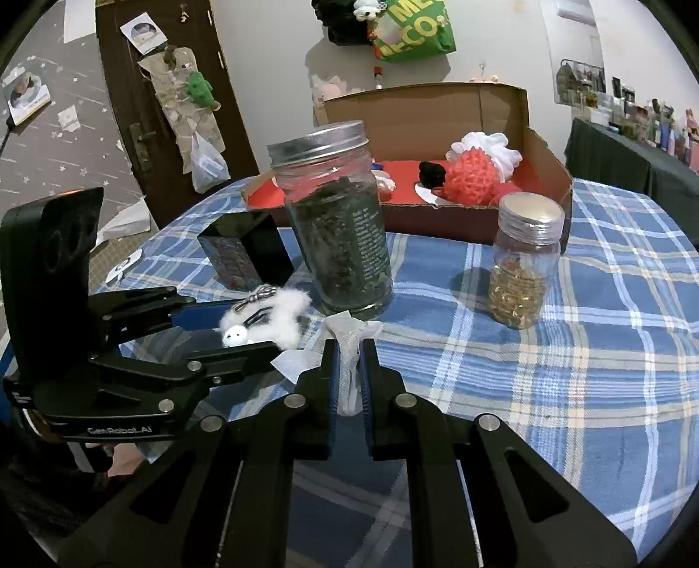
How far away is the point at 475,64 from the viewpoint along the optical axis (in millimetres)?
789

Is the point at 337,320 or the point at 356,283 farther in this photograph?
the point at 356,283

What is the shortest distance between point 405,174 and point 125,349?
0.45 metres

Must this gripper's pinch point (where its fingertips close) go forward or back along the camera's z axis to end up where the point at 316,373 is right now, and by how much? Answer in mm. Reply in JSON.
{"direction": "back", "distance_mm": 33}

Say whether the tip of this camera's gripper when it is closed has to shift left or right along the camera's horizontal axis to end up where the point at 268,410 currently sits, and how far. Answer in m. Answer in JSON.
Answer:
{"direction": "left", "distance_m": 0.025}

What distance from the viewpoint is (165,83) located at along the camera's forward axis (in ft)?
2.87

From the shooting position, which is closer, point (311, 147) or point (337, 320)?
point (311, 147)

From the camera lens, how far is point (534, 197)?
0.13m

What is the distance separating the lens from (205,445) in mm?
54

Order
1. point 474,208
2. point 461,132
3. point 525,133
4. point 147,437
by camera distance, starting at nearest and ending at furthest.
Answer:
point 147,437 → point 474,208 → point 525,133 → point 461,132

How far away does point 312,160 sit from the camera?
0.12m

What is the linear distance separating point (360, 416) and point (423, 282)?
114 mm

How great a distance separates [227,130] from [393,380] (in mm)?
1772

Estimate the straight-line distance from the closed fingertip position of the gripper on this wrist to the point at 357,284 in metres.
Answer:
0.05

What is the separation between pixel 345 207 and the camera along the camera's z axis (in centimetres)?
14.2

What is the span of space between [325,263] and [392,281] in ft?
0.19

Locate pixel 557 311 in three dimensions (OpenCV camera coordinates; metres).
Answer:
(0.150, 0.023, 0.148)

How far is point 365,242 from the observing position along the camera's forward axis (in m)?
0.16

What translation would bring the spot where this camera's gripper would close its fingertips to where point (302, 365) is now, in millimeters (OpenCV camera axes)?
(-23, 5, -4)

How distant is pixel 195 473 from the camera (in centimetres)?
4.4

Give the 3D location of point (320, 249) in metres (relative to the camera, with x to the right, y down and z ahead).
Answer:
(-0.016, -0.017, 0.160)

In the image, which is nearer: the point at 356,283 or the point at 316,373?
the point at 316,373

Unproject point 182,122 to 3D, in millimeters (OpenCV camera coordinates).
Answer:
(-865, -824, 1045)

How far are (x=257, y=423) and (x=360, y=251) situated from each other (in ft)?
0.37

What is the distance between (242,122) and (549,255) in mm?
1863

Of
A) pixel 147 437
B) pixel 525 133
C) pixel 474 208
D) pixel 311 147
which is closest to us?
pixel 147 437

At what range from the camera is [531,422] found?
103 mm
